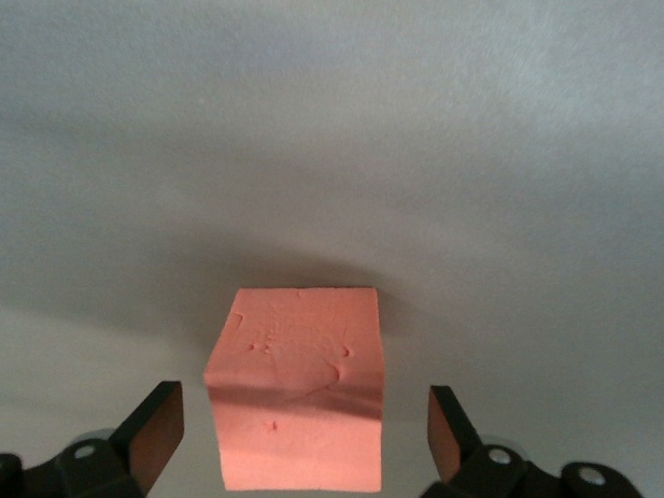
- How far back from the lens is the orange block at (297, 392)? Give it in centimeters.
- 13.3cm.
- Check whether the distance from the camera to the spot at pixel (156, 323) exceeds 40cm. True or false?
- False.
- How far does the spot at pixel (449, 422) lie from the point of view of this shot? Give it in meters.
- 0.123m.
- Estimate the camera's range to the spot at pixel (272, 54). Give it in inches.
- 5.8in.
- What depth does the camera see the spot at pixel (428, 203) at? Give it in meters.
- 0.167m.
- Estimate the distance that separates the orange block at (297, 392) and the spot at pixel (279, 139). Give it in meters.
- 0.092m.
